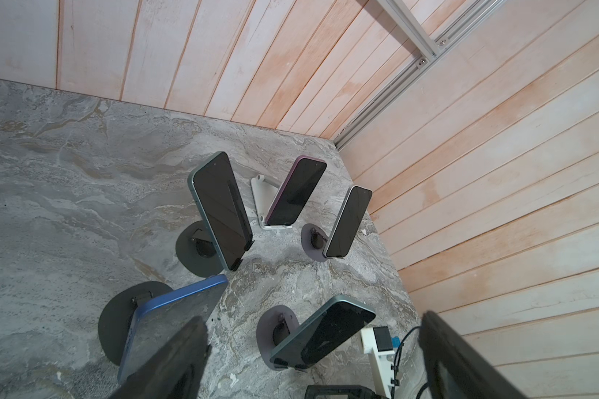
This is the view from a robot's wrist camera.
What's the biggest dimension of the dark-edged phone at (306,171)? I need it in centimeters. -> I'd say 14.5 centimeters.
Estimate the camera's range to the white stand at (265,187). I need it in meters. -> Around 0.520 meters.
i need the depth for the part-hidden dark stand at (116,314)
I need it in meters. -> Its depth is about 0.283 meters.
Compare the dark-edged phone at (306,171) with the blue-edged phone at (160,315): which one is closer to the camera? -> The blue-edged phone is in front.
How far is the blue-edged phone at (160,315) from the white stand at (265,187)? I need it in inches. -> Estimated: 13.6 inches.
